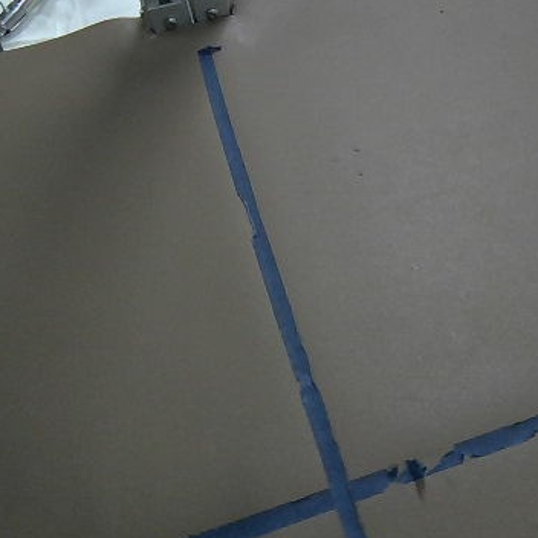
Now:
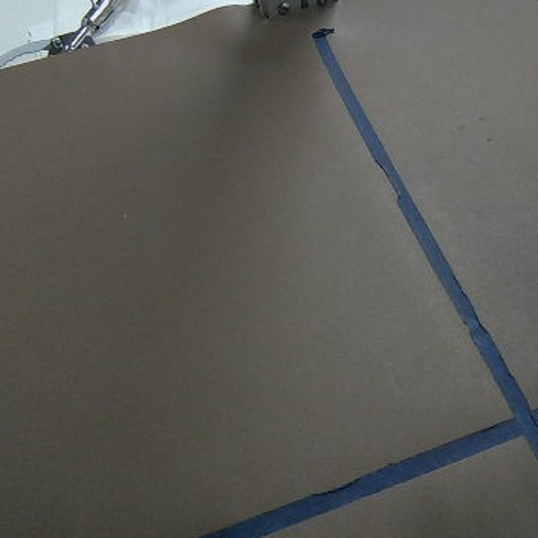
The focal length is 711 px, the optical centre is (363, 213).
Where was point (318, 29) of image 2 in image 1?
[204, 46]
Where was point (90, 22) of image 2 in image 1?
[0, 26]
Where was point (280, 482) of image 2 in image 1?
out of view
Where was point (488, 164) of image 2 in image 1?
[355, 201]
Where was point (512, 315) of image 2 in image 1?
[348, 373]
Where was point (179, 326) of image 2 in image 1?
[1, 372]
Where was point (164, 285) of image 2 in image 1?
out of view
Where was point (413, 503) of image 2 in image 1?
out of view
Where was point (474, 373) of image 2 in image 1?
[296, 437]
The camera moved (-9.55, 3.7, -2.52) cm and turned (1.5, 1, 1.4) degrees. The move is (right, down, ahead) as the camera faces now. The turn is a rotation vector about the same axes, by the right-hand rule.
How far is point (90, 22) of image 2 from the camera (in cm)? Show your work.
Same point in image 1: (0, 26)
Lens distortion: small
Without the rotation = (0, 26) rotated by (-1.5, -1, -1.4) degrees = (-18, 53)
Parallax in x = -18 - 90 = -108 px
Pixels from centre = -18 - 363 = -381 px
Depth = (focal length · move right - pixels from centre · move ahead) / parallax = (711 · (-9.55) - (-381) · (-2.52)) / (-108) = (-6790.05 - 960.12) / (-108) = -7750.17 / (-108) = 71.8 cm
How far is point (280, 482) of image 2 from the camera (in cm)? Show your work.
Same point in image 1: out of view, so can't triangulate
Depth ≈ 34.5 cm
